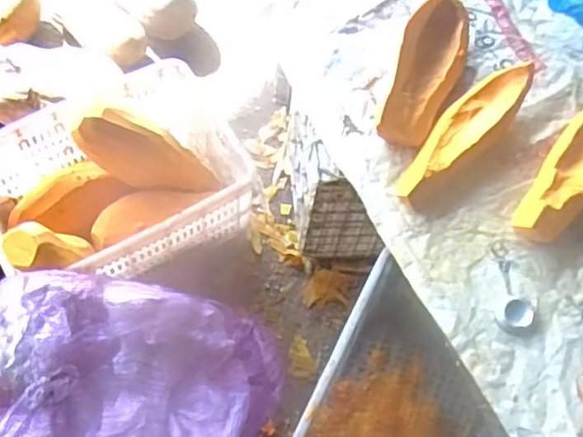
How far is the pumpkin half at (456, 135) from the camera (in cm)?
112.3
